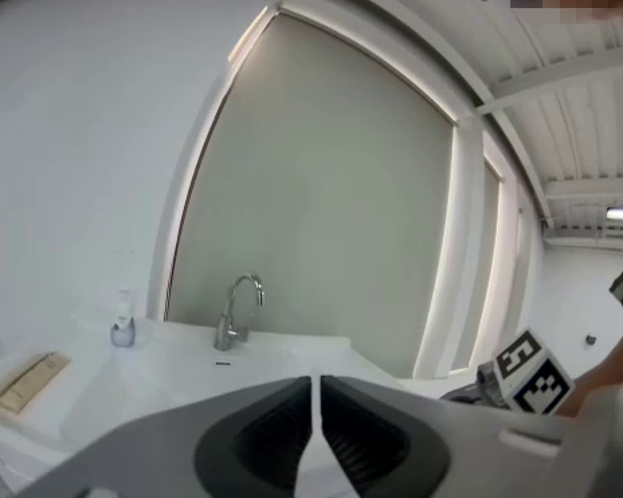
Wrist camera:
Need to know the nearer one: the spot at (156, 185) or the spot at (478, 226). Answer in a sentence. For the spot at (156, 185) versus the spot at (478, 226), closer to the camera is the spot at (156, 185).
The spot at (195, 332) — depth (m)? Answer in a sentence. Measured from the camera, the spot at (195, 332) is 0.553 meters away.
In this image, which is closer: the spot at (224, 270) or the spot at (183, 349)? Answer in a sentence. Looking at the spot at (224, 270) and the spot at (183, 349), the camera sits closer to the spot at (183, 349).
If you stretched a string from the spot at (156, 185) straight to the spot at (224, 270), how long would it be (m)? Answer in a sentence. Measured in 3D, the distance from the spot at (156, 185) to the spot at (224, 270) is 0.392 meters.
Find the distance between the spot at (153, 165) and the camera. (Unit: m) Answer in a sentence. The estimated depth of the spot at (153, 165) from the camera is 0.534 meters.
